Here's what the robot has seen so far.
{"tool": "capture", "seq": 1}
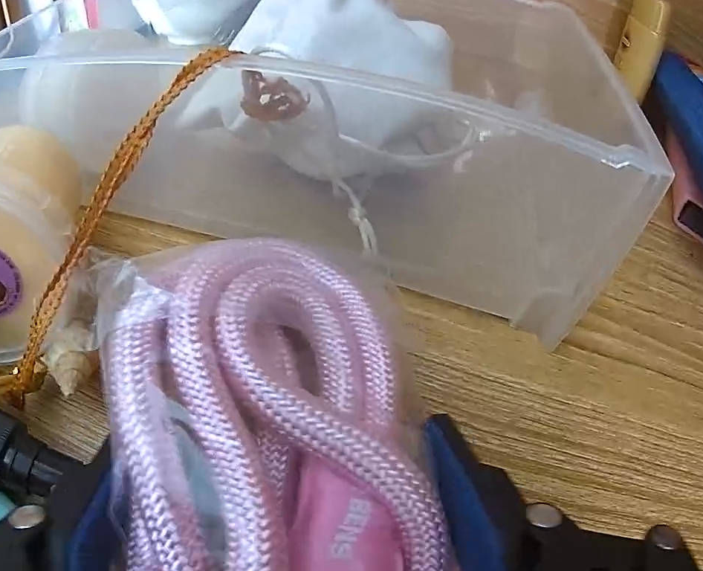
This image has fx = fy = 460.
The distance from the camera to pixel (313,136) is 11.7cm.
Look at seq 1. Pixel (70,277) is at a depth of 10.3cm.
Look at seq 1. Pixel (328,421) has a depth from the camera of 8.9cm.
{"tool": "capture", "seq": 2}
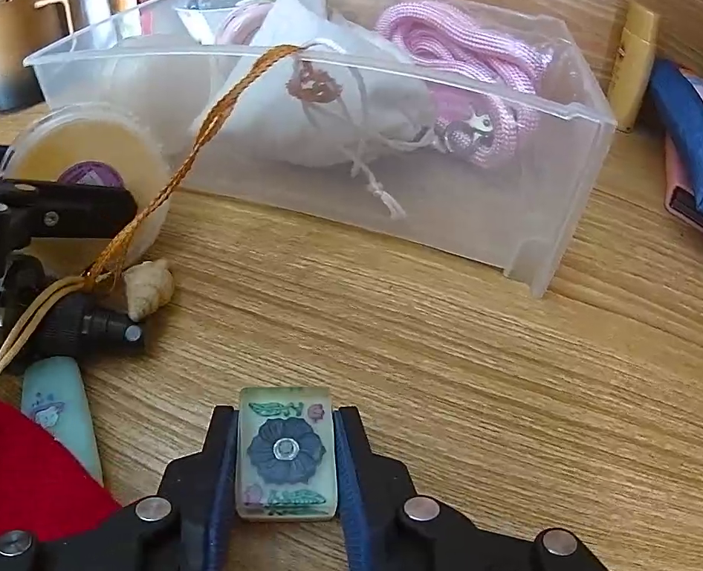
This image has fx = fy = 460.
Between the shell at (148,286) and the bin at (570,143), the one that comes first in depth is the bin.
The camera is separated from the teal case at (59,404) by 11.3cm.
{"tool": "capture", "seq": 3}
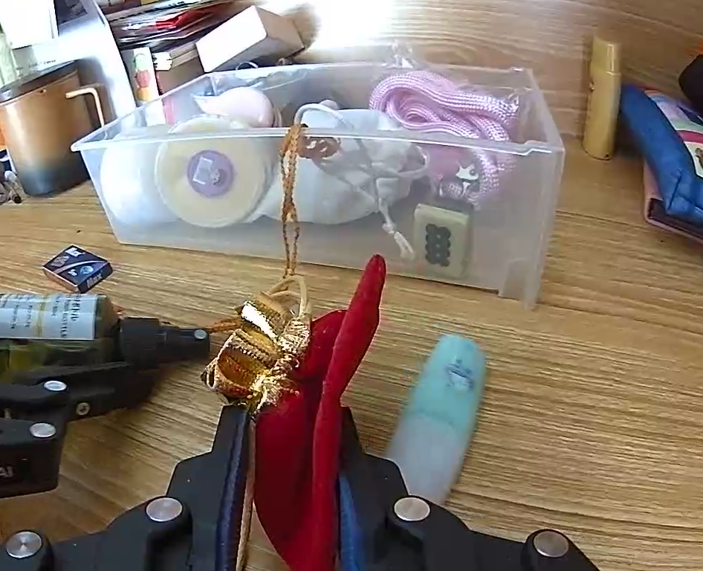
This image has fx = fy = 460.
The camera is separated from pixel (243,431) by 9.9cm.
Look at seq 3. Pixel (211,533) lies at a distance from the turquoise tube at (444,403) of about 9.6cm.
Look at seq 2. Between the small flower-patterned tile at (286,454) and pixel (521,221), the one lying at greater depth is pixel (521,221).
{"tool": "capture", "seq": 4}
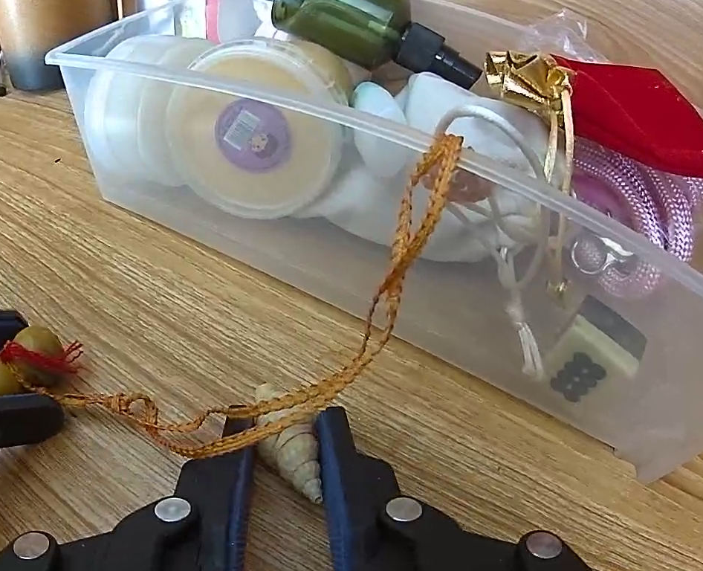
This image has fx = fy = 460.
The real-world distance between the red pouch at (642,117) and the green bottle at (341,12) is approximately 12.7cm.
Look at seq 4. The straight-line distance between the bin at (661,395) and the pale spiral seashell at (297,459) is 10.2cm.
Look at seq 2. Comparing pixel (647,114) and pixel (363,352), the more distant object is pixel (647,114).
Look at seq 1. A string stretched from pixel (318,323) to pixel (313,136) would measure 4.9cm.
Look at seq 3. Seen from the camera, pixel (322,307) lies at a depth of 21.2cm.
